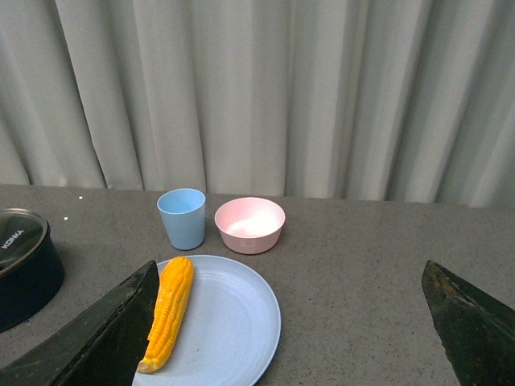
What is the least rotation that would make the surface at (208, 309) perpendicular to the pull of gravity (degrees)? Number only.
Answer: 1
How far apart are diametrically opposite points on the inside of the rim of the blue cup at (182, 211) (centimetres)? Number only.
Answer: 7
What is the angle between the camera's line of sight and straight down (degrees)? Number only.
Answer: 60
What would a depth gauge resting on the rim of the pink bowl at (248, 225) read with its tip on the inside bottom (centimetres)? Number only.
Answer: 4
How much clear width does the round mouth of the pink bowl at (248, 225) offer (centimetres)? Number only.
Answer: 11
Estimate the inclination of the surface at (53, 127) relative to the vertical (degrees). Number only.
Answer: 7
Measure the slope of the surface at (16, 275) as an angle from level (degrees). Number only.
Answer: 84
